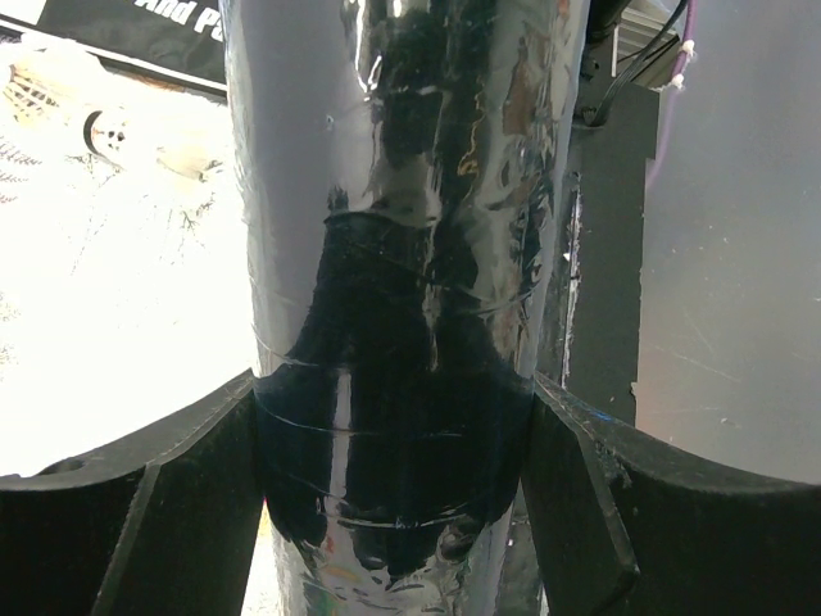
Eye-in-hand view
Q: If the bag at <163, 39> were pushed to the right in the image, would it end up nearer the photo's centre?
A: Yes.
Q: If the hand sits mid-frame, which side of it, left or right, has less room to spare because of the bag at <163, 39>?
A: Left.
